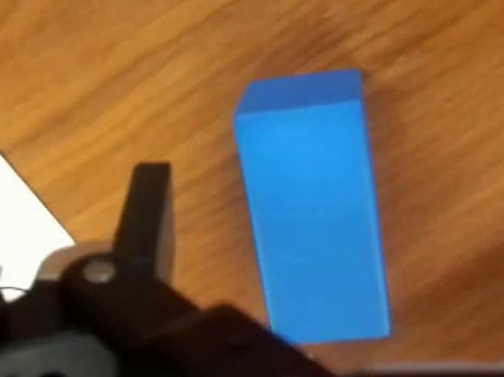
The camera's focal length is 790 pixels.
I'm about to grab the blue block. How wide is it?
(A) 78 mm
(B) 126 mm
(C) 29 mm
(D) 48 mm
C
What is the true length of the blue block, not its size in pixels?
(A) 64 mm
(B) 104 mm
A
